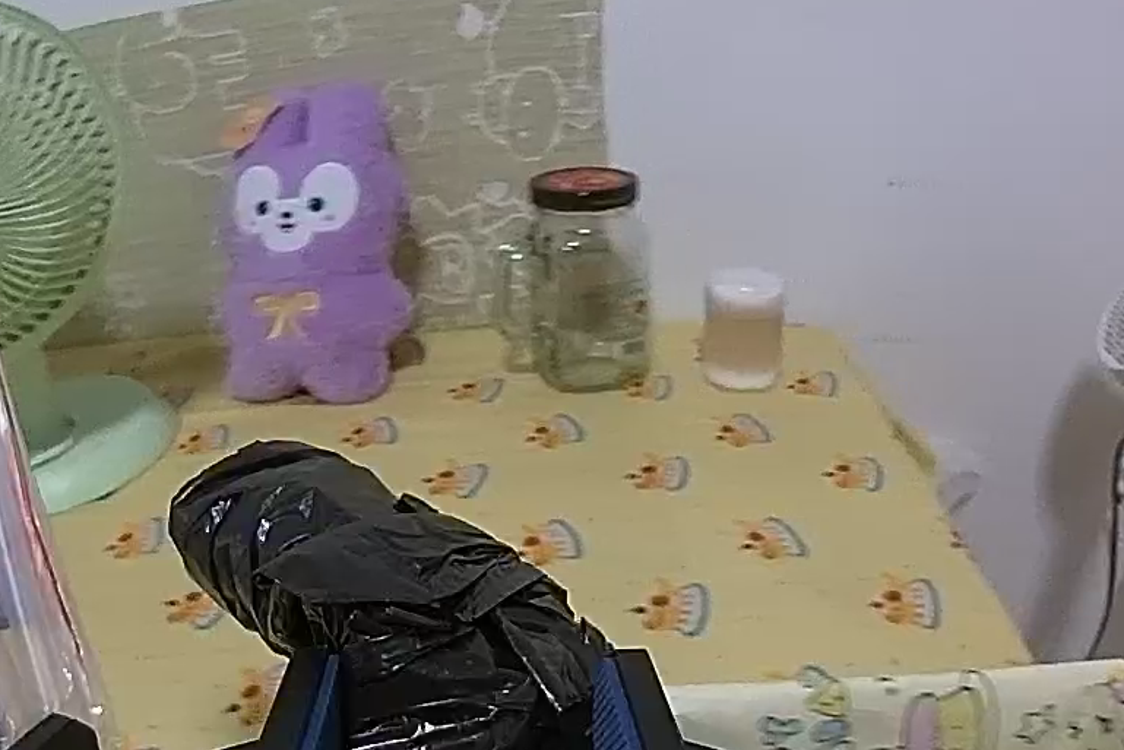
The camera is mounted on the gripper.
- The purple plush lands on which side, right or left, if the image is flipped top-to-bottom?
- Left
- Poking the purple plush so it moves toward the image's vertical centre line: right or left side?
- Left
